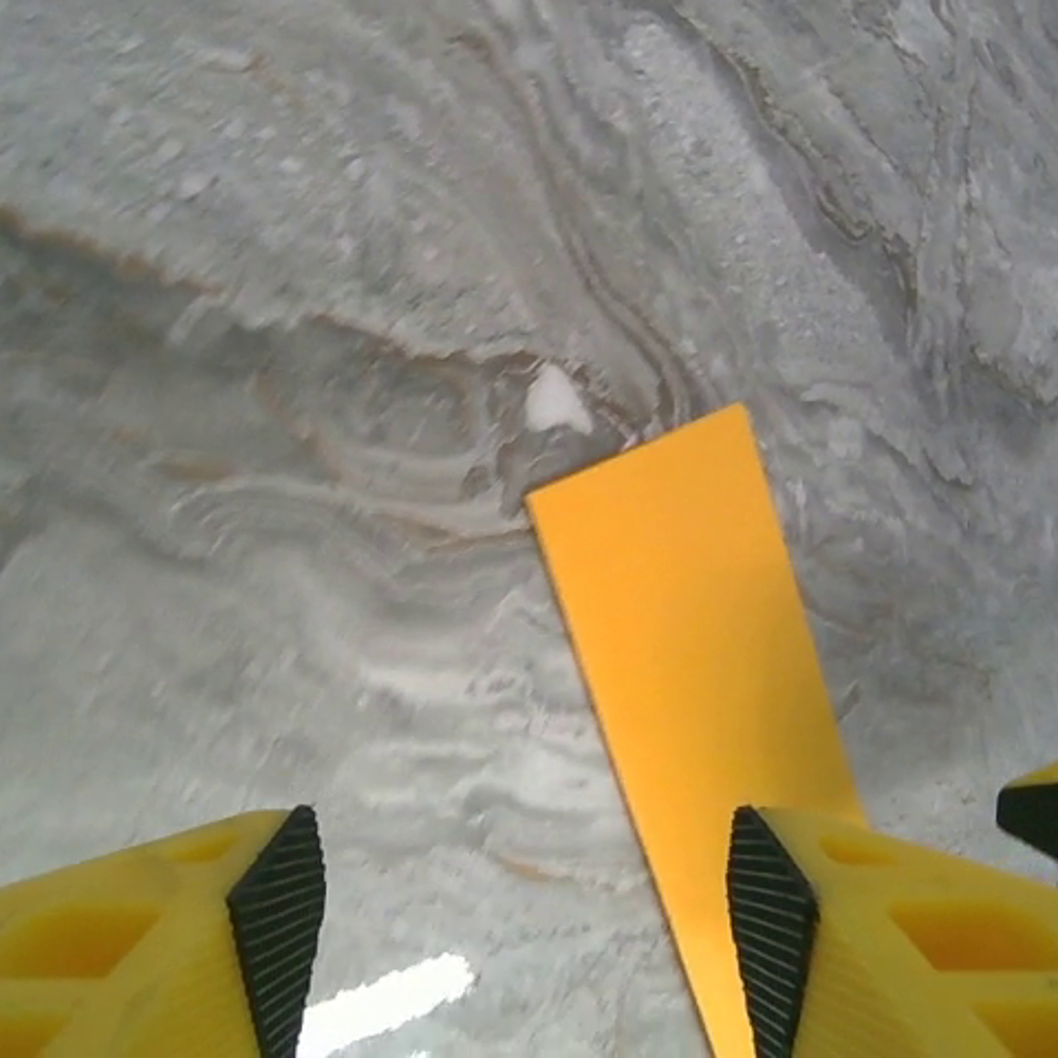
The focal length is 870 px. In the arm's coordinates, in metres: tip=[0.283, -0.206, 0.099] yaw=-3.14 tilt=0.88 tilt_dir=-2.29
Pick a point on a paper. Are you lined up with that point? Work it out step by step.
Paper: at (691, 640)
Where the gripper would land if lowered straight down: (233, 781)
Error right in the picture: about 0.127 m
Error up in the picture: about 0.030 m
Picture right, in the arm's axes = (cos(yaw), sin(yaw)) = (cos(-3.14), sin(-3.14)) = (-1.000, -0.002)
Picture up, in the arm's axes = (-sin(yaw), cos(yaw)) = (0.002, -1.000)
Move = error right * picture right + error up * picture up = 0.127 * (-1.000, -0.002) + 0.030 * (0.002, -1.000) = (-0.127, -0.030) m
Goal = tip + move = (0.283, -0.206) + (-0.127, -0.030) = (0.156, -0.236) m
Distance to move = sqrt((-0.127)^2 + (-0.030)^2) = 0.130 m
Lined up (within 0.02 m)? 0.130 >= 0.02, so no
